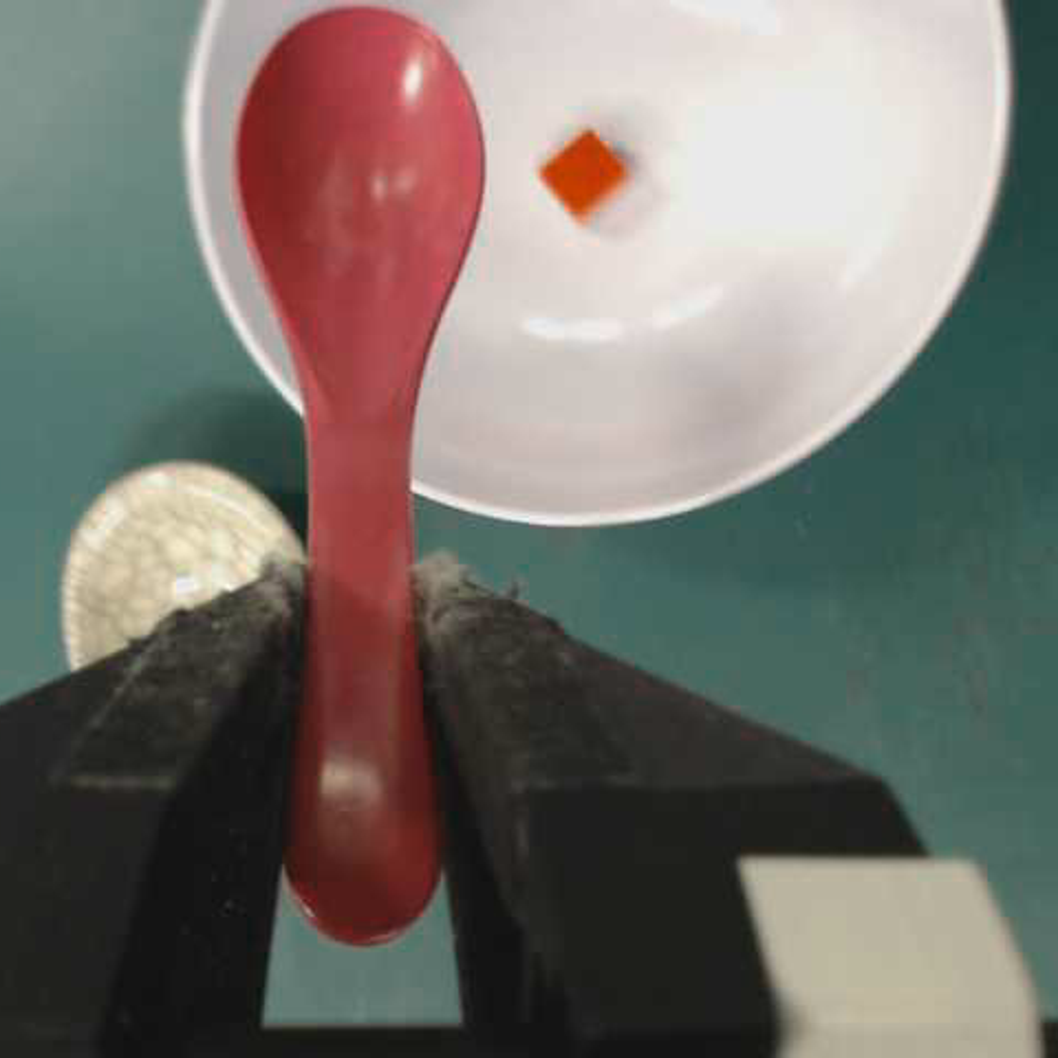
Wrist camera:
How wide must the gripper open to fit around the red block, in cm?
1.5 centimetres
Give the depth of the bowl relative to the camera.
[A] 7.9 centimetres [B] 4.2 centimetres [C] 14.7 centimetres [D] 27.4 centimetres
D
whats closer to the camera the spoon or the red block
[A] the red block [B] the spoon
B
